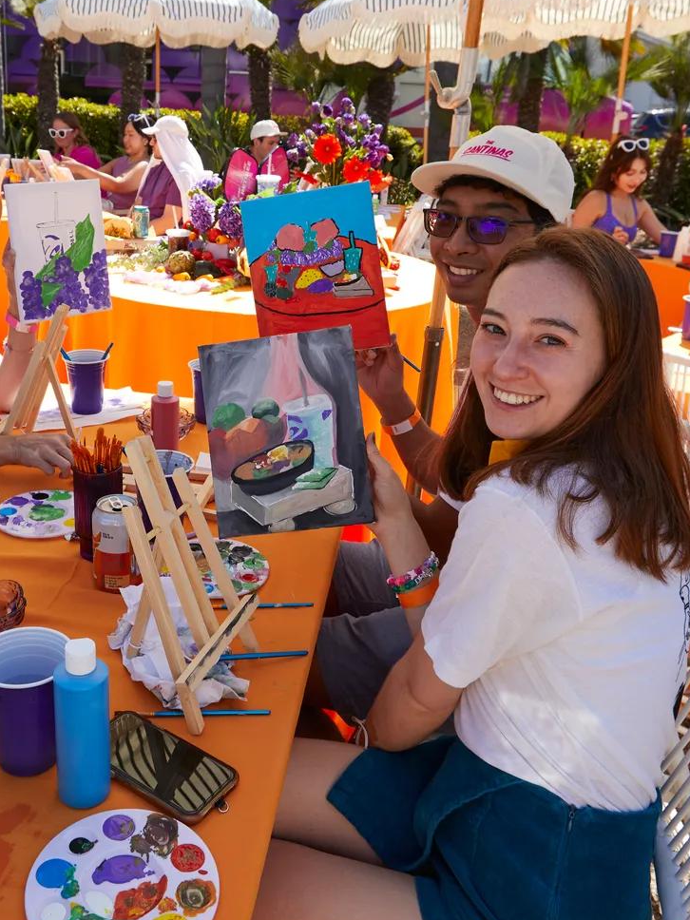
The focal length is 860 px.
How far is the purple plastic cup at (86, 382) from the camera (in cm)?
278.9
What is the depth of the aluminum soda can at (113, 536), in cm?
179.4
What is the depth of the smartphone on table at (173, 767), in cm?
131.1
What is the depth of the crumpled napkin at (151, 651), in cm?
154.2
